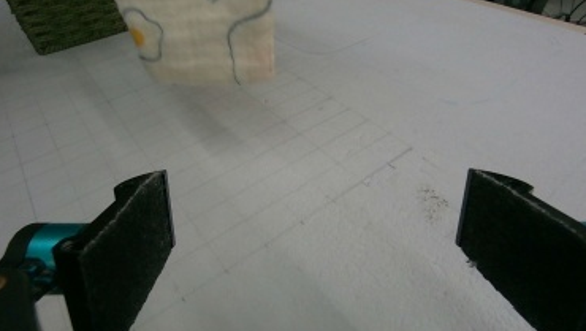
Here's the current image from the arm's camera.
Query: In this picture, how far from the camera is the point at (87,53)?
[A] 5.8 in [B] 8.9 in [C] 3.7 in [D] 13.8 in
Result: D
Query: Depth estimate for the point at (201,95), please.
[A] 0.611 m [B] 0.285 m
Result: B
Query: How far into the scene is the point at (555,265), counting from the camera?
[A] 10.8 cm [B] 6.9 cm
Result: B
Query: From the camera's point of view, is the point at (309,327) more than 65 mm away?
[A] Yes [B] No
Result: A
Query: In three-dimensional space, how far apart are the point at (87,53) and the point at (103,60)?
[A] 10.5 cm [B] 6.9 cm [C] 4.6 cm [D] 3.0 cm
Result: D
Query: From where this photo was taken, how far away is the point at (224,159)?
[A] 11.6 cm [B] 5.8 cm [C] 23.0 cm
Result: C
